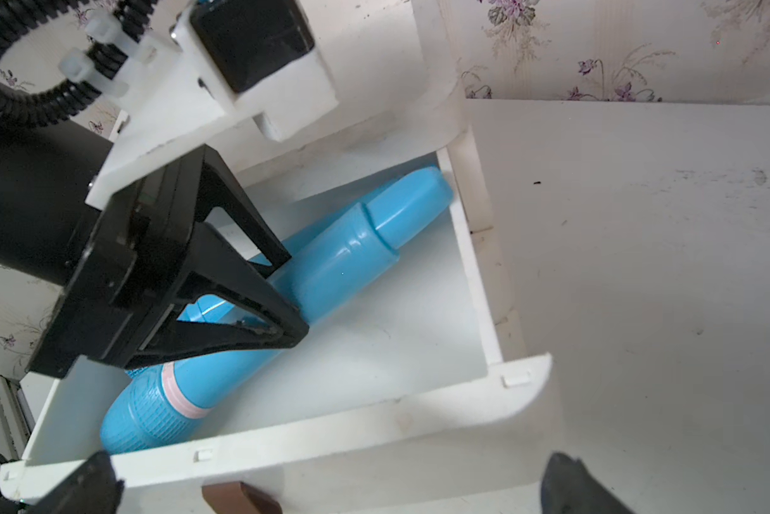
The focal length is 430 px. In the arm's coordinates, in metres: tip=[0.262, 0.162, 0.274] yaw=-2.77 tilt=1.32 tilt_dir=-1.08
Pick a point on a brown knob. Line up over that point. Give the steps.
Brown knob: at (241, 509)
Going straight down, the gripper lands: below the image
Offset right in the image ≈ -0.073 m
Offset up in the image ≈ 0.023 m
Image right, in the arm's axes = (cos(yaw), sin(yaw)) = (cos(-2.77), sin(-2.77)) = (-0.932, -0.363)
Image up, in the arm's axes = (-sin(yaw), cos(yaw)) = (0.363, -0.932)
Move = offset right · image right + offset up · image up = -0.073 · (-0.932, -0.363) + 0.023 · (0.363, -0.932) = (0.076, 0.005) m
Target = tip + move = (0.262, 0.162) + (0.076, 0.005) = (0.338, 0.167) m
Length of the move = √(0.076² + 0.005²) = 0.076 m
Lined up to begin with (within 0.02 m)? 0.076 ≥ 0.02, so no
